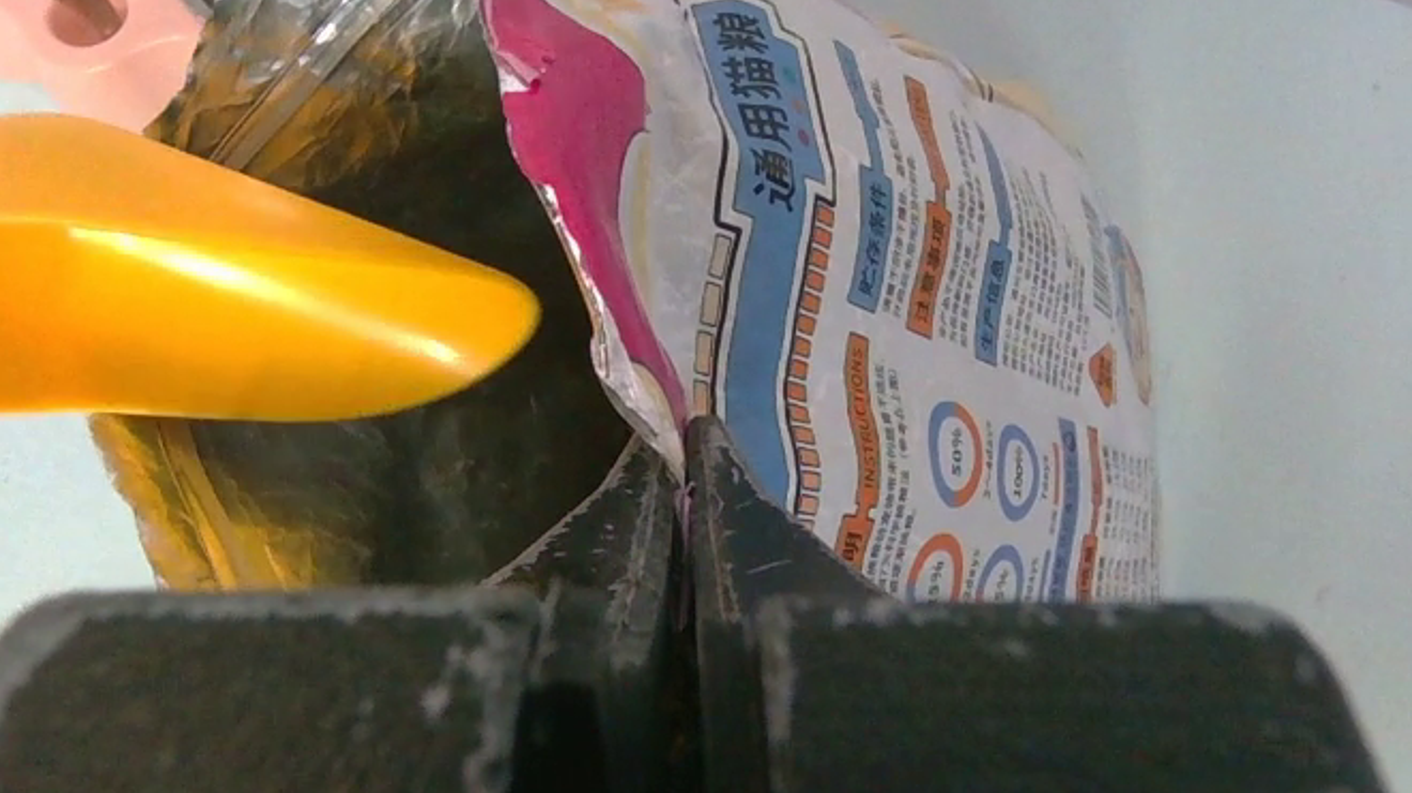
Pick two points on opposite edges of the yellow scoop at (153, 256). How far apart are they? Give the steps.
Real size ≈ 5.0 cm
Opposite edges: (150, 412), (156, 143)
Size in pixels = √((156 − 150)² + (412 − 143)²) = 269 px
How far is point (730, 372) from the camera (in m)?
0.15
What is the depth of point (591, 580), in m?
0.09
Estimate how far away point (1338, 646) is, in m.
0.41
